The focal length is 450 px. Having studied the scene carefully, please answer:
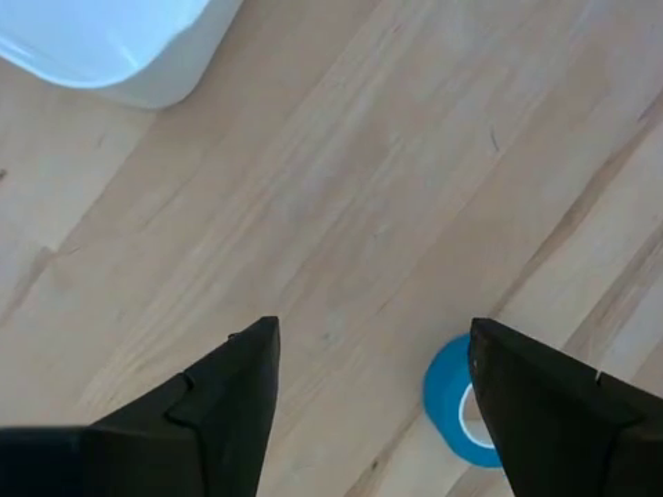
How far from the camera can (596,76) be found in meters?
0.23

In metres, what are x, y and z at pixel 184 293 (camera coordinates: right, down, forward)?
(-0.070, 0.021, 0.212)

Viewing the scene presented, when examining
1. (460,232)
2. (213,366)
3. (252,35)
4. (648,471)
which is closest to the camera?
(648,471)

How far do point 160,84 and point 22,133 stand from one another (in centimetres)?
8.4

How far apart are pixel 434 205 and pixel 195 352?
137mm

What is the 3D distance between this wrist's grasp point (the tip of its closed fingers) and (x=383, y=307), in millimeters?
117

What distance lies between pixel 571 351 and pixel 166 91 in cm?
23.6

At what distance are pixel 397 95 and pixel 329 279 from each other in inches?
3.70

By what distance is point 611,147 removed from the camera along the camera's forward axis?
0.758 feet

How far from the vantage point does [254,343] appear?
0.291 feet

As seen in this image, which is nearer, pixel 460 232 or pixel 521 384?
pixel 521 384

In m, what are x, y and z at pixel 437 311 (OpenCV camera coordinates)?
(0.054, 0.032, 0.229)

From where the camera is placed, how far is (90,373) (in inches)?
8.28

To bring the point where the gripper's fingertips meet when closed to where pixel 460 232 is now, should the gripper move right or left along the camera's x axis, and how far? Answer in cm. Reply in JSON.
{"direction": "right", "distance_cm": 5.5}

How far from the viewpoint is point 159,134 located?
202 millimetres

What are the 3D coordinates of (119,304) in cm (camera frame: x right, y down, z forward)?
(-9.9, 2.6, 20.8)

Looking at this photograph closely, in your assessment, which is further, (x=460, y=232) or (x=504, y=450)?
(x=460, y=232)

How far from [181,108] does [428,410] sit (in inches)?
7.46

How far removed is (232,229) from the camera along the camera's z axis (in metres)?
0.21

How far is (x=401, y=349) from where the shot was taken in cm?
22.9

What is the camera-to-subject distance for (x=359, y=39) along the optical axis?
0.686 ft

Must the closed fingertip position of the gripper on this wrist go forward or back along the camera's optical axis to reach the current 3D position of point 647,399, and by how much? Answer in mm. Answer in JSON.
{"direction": "back", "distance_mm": 44}

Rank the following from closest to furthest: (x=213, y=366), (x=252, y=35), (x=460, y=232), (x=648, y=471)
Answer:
(x=648, y=471) → (x=213, y=366) → (x=252, y=35) → (x=460, y=232)

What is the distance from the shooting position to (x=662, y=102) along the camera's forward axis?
9.14 inches

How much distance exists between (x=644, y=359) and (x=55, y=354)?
307mm

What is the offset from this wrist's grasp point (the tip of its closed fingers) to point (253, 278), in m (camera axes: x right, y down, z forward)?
(-0.047, -0.006, 0.106)

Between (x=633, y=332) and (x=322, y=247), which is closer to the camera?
(x=322, y=247)
